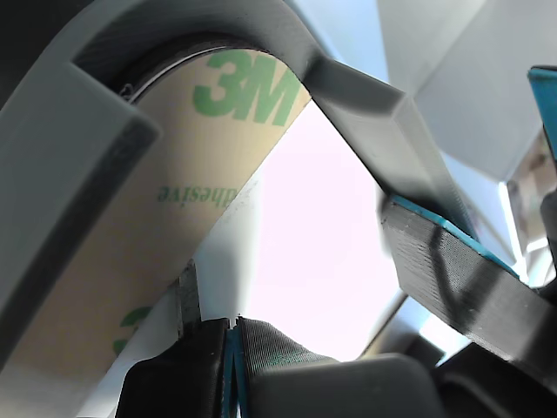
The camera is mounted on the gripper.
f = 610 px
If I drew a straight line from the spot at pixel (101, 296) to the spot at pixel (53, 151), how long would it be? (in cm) Roughly 3.4 centimetres.
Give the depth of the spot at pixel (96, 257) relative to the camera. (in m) Roughly 0.094 metres.
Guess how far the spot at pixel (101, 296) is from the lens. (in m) Roughly 0.100 metres.
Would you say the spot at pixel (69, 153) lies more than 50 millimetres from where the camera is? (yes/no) Yes.
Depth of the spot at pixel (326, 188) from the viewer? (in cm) Roughly 13.4 centimetres.
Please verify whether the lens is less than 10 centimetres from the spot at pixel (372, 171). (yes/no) No.
